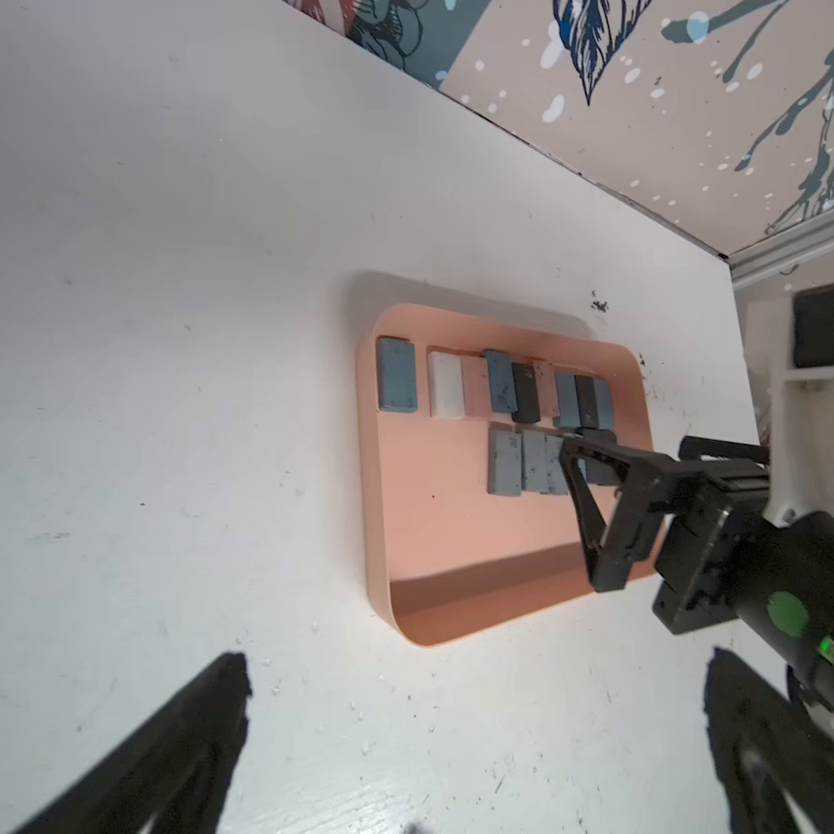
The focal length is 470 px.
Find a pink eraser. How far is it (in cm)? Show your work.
Pixel: (473, 363)
Edges: (473, 356), (479, 417)
Apparent size = sqrt((479 - 473)**2 + (417 - 356)**2) = 61 px
Real size ~ 4.3 cm
Distance from the camera = focal length * real size / apparent size = 470 * 4.3 / 61 = 33.1 cm
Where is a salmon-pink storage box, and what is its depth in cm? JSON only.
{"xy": [473, 557], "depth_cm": 32.8}
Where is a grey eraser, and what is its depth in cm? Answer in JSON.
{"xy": [506, 441], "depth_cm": 35.1}
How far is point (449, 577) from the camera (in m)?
0.314
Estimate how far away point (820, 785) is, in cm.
6.5
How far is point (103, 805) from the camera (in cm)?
6.1
